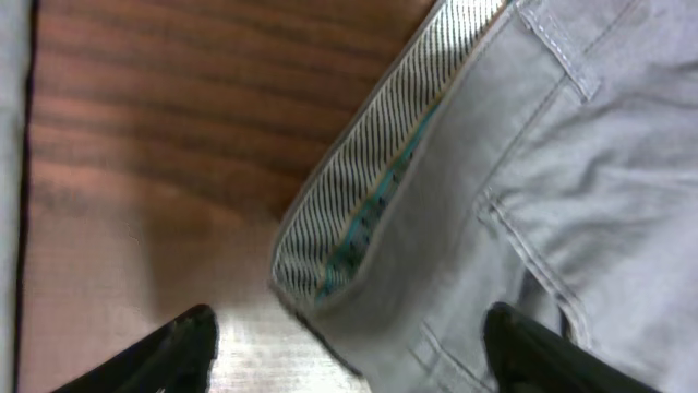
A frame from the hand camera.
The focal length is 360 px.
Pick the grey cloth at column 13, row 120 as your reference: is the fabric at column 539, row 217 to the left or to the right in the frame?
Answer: Right
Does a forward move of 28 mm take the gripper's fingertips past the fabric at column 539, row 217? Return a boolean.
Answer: False
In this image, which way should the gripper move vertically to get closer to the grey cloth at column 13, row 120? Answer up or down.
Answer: Up
